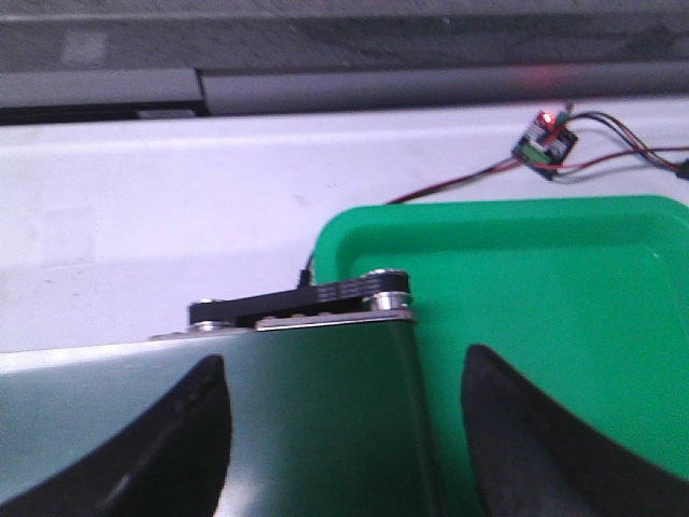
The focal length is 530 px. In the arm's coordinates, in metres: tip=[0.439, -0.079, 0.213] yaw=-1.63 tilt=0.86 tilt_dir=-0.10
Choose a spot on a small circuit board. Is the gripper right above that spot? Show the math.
Small circuit board: pixel (547, 139)
Where the gripper would land: (340, 463)
Gap right in the picture ≈ 0.163 m
Gap up in the picture ≈ 0.228 m
Picture right, in the arm's axes = (cos(yaw), sin(yaw)) = (cos(-1.63), sin(-1.63)) = (-0.059, -0.998)
Picture up, in the arm's axes = (-sin(yaw), cos(yaw)) = (0.998, -0.059)
Move = gap right * picture right + gap up * picture up = 0.163 * (-0.059, -0.998) + 0.228 * (0.998, -0.059) = (0.218, -0.176) m
Goal = tip + move = (0.439, -0.079) + (0.218, -0.176) = (0.657, -0.255) m
Distance to move = sqrt(0.218^2 + (-0.176)^2) = 0.280 m
Lined up (within 0.02 m)? 0.280 >= 0.02, so no
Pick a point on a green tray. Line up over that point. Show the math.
Green tray: pixel (561, 323)
Where the gripper would land: (340, 463)
Gap right in the picture ≈ 0.147 m
Gap up in the picture ≈ 0.088 m
Picture right, in the arm's axes = (cos(yaw), sin(yaw)) = (cos(-1.63), sin(-1.63)) = (-0.059, -0.998)
Picture up, in the arm's axes = (-sin(yaw), cos(yaw)) = (0.998, -0.059)
Move = gap right * picture right + gap up * picture up = 0.147 * (-0.059, -0.998) + 0.088 * (0.998, -0.059) = (0.079, -0.152) m
Goal = tip + move = (0.439, -0.079) + (0.079, -0.152) = (0.518, -0.231) m
Distance to move = sqrt(0.079^2 + (-0.152)^2) = 0.171 m
Lined up before moving (within 0.02 m)? 0.171 >= 0.02, so no
